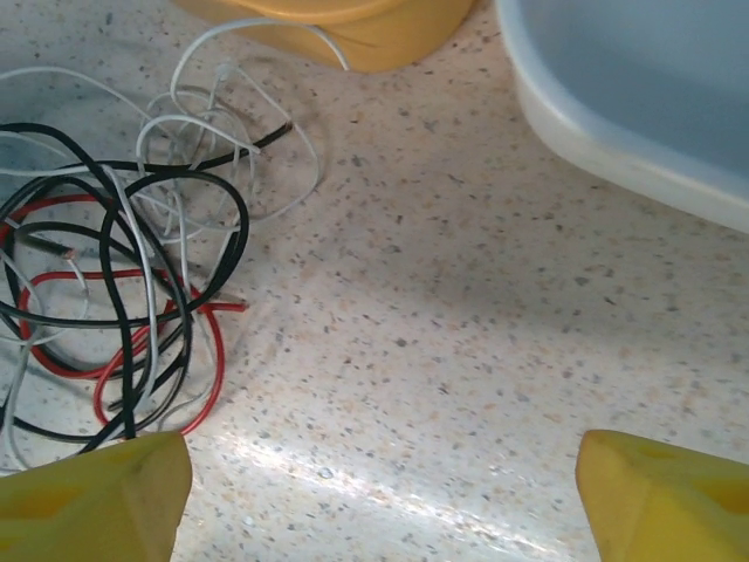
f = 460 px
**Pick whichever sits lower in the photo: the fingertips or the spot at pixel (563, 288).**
the fingertips

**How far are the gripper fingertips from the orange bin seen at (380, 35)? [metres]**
0.120

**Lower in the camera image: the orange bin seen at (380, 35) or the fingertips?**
the fingertips

